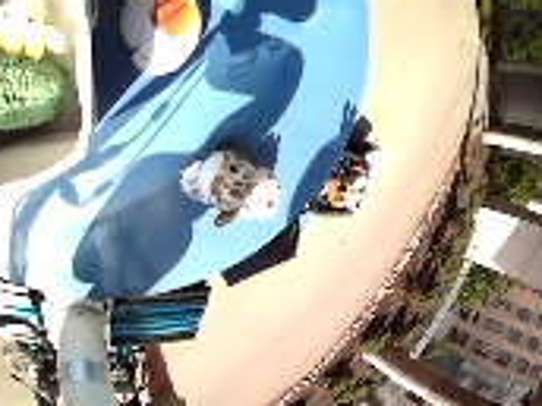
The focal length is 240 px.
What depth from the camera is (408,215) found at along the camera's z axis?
3.672 m

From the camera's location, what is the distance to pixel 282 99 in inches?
16.30

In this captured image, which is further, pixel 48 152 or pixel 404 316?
pixel 404 316

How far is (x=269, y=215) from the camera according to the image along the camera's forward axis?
0.403 m

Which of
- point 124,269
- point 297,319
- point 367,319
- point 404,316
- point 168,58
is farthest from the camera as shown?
point 404,316

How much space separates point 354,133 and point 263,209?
173.8 cm

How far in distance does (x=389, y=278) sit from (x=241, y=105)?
15.730 ft

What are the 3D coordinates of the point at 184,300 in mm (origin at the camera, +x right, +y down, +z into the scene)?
(-188, 233, 528)

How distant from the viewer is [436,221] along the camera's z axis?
4903mm

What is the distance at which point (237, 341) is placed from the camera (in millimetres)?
2135

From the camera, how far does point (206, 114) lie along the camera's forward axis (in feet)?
1.109

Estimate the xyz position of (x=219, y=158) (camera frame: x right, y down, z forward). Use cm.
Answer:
(-7.3, -6.0, 32.8)

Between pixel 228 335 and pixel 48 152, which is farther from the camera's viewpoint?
pixel 228 335

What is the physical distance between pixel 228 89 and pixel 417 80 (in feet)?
10.357

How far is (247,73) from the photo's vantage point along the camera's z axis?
34.9 cm

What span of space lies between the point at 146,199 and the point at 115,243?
91 millimetres

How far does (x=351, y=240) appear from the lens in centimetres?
260.8

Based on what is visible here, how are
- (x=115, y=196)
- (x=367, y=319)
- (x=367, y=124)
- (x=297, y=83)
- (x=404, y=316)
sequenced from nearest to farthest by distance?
(x=115, y=196)
(x=297, y=83)
(x=367, y=124)
(x=367, y=319)
(x=404, y=316)

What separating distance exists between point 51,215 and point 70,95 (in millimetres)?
183

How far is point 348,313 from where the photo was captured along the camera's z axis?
3661 millimetres

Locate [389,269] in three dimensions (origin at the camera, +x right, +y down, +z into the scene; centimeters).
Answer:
(205.3, 123.0, 408.8)

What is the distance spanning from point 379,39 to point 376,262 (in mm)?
2924

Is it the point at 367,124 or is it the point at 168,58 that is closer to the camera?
the point at 168,58
